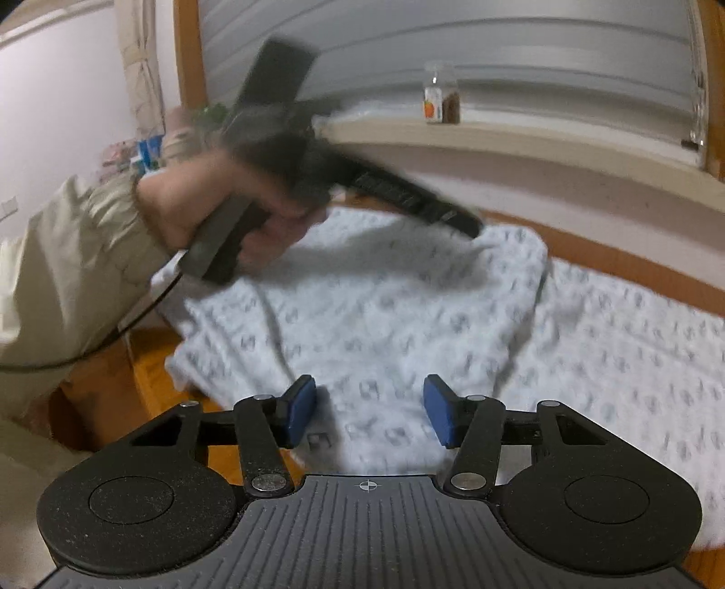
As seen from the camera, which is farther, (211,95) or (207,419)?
(211,95)

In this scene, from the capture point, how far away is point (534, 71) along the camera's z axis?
346mm

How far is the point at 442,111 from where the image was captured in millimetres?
380

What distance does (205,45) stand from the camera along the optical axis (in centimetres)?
86.8

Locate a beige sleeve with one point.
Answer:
(68, 263)

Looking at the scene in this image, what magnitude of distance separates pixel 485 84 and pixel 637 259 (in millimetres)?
328

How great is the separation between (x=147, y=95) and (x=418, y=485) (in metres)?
1.768

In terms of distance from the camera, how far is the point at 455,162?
43.6 cm

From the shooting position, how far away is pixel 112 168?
1.222 meters

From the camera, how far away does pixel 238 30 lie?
72.5 centimetres

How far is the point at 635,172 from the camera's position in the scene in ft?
0.780

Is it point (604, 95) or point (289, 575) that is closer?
point (289, 575)

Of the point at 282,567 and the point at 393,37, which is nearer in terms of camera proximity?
the point at 282,567

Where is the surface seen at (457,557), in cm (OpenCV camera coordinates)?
(1.4, 4.0, 3.9)

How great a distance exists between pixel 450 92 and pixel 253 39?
717 millimetres

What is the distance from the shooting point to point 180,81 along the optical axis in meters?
0.942

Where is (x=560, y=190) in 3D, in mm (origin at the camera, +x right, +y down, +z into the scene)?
(231, -132, 344)

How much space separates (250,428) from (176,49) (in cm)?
146.2
